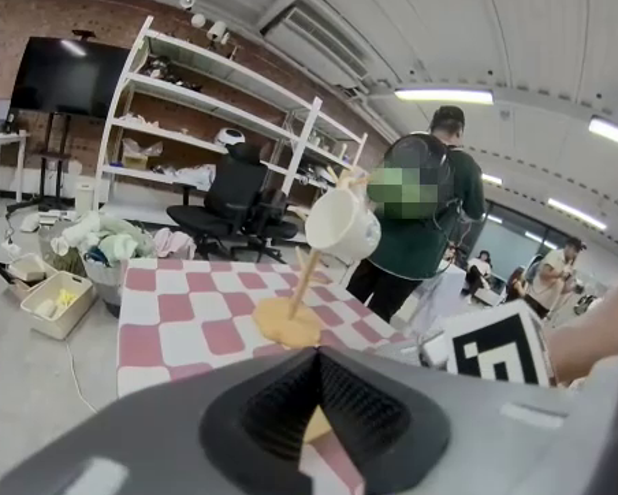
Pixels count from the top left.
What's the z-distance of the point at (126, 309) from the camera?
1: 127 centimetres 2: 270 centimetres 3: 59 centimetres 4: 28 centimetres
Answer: 4
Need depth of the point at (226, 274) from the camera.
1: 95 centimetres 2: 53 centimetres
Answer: 2
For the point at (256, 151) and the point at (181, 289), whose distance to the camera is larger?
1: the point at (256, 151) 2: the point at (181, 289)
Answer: 1
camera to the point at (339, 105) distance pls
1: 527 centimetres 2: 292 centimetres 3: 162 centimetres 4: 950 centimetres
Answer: 2
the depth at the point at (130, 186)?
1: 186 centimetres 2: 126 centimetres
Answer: 1
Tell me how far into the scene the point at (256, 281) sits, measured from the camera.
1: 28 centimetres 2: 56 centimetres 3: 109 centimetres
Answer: 2
